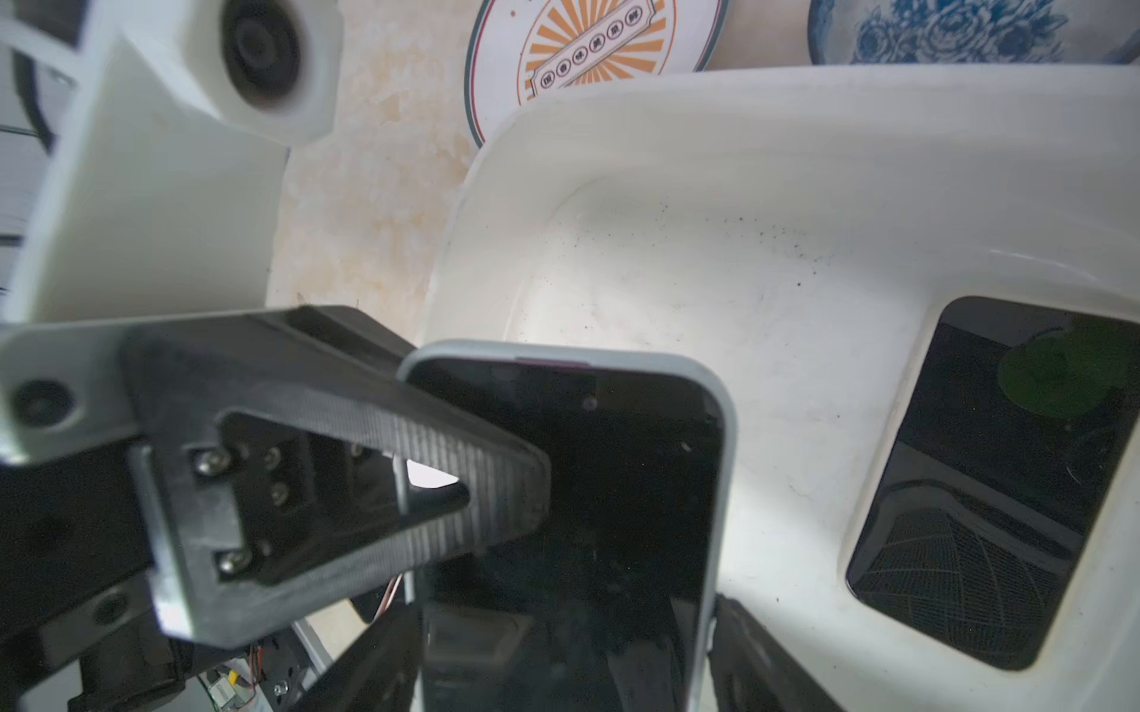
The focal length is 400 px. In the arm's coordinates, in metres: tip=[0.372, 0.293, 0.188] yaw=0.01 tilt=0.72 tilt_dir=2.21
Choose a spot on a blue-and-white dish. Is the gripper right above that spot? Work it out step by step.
Blue-and-white dish: pixel (963, 25)
Where the gripper would land: (692, 487)
Offset right in the image ≈ 0.131 m
Offset up in the image ≈ 0.213 m
Image right, in the arm's axes = (cos(yaw), sin(yaw)) = (cos(0.01), sin(0.01)) = (1.000, 0.010)
Image up, in the arm's axes = (-sin(yaw), cos(yaw)) = (-0.010, 1.000)
Move = offset right * image right + offset up * image up = 0.131 * (1.000, 0.010) + 0.213 * (-0.010, 1.000) = (0.129, 0.214) m
Goal = tip + move = (0.372, 0.293) + (0.129, 0.214) = (0.501, 0.507) m
Length of the move = sqrt(0.129^2 + 0.214^2) = 0.250 m
Lined up (within 0.02 m)? 0.250 >= 0.02, so no
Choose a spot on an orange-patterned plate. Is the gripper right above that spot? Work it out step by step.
Orange-patterned plate: pixel (586, 48)
Where the gripper would land: (692, 487)
Offset right in the image ≈ -0.066 m
Offset up in the image ≈ 0.289 m
Image right, in the arm's axes = (cos(yaw), sin(yaw)) = (cos(0.01), sin(0.01)) = (1.000, 0.010)
Image up, in the arm's axes = (-sin(yaw), cos(yaw)) = (-0.010, 1.000)
Move = offset right * image right + offset up * image up = -0.066 * (1.000, 0.010) + 0.289 * (-0.010, 1.000) = (-0.069, 0.288) m
Goal = tip + move = (0.372, 0.293) + (-0.069, 0.288) = (0.303, 0.581) m
Length of the move = sqrt((-0.069)^2 + 0.288^2) = 0.296 m
Lined up (within 0.02 m)? 0.296 >= 0.02, so no
